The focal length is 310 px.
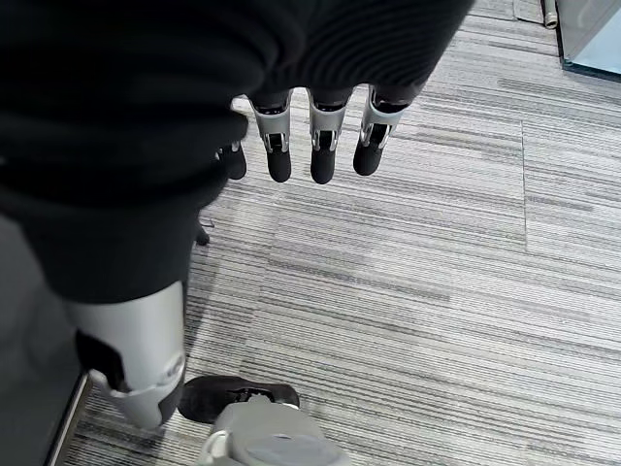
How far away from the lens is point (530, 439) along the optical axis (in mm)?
461

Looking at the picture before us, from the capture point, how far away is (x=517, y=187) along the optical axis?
0.594 m

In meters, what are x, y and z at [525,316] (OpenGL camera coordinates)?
(0.384, -0.113, -0.514)

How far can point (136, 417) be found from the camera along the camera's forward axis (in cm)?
8.9

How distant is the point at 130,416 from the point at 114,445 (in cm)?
53.3

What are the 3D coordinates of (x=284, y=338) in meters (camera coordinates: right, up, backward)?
(-0.021, -0.154, -0.522)

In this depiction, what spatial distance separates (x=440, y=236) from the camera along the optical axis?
56.6 centimetres

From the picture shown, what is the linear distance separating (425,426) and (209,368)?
357 millimetres

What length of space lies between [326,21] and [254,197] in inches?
21.83

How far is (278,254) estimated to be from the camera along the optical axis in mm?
569

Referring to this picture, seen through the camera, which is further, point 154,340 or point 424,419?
point 424,419

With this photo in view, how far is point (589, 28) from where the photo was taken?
0.611 m

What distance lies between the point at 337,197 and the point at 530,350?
41.5 centimetres

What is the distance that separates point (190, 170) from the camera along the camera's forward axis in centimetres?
6.4

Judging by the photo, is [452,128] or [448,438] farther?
[452,128]

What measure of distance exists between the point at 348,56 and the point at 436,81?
2.483ft

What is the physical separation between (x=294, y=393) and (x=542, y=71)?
2.860ft

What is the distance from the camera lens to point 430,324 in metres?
0.518

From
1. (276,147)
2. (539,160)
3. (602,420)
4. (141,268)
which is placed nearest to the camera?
(141,268)

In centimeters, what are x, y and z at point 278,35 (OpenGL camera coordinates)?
(-0.4, 4.3, -6.2)

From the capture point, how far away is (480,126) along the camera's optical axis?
2.113ft

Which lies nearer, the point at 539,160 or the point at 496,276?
the point at 496,276

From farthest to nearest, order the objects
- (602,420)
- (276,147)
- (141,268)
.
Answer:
1. (602,420)
2. (276,147)
3. (141,268)
